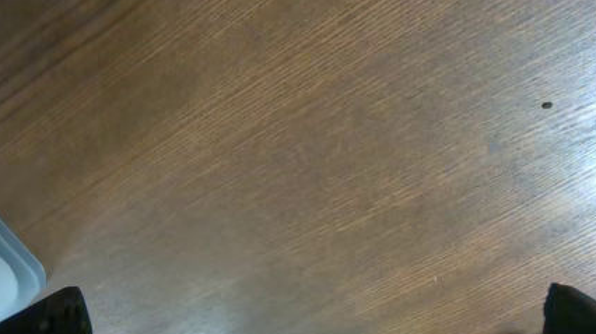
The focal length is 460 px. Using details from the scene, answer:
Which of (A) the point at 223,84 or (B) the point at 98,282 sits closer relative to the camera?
(A) the point at 223,84

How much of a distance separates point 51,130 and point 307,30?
0.595ft

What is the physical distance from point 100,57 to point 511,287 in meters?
0.291

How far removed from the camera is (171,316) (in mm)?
337

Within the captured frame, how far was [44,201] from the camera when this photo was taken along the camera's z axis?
319mm

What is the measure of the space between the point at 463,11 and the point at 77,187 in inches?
10.49

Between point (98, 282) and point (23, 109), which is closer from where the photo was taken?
point (23, 109)

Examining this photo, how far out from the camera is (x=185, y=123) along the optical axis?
0.281 m

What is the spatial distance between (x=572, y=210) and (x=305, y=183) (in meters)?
0.157

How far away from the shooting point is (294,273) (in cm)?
30.6

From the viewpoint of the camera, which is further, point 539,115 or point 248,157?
point 248,157

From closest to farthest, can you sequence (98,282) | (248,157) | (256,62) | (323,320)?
(256,62) → (248,157) → (323,320) → (98,282)

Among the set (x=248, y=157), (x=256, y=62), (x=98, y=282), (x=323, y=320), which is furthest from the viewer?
(x=98, y=282)

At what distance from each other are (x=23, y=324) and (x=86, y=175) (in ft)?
0.805

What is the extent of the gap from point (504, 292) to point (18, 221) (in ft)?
1.099

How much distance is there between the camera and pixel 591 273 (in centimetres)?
27.2

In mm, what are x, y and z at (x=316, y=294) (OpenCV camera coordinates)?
(13, 85, 309)

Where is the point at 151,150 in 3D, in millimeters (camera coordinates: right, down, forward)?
(-93, -11, 291)

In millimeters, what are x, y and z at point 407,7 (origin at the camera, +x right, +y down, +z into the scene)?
(58, -85, 236)

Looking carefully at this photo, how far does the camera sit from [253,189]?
28.9cm

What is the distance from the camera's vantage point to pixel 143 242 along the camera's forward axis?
0.317m

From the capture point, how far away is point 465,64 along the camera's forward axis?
0.794ft

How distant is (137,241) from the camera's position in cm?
31.8
